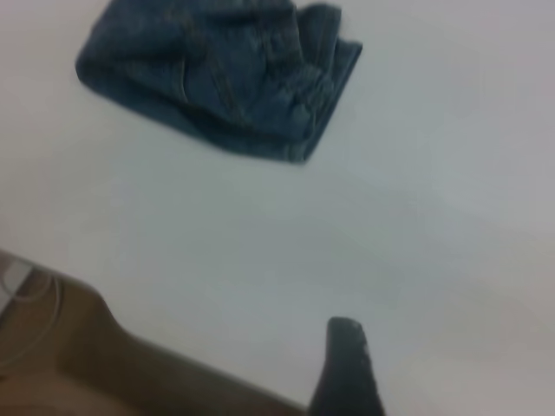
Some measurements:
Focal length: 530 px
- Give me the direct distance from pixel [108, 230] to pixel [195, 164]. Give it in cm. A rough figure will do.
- Roughly 10 cm.
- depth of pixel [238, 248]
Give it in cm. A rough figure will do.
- It's 48 cm away.
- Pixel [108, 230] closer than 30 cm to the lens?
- No.
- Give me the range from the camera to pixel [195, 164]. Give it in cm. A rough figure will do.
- The depth is 52 cm.
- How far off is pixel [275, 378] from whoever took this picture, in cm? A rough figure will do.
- 42 cm.
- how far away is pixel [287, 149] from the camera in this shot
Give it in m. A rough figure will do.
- About 0.53 m from the camera.
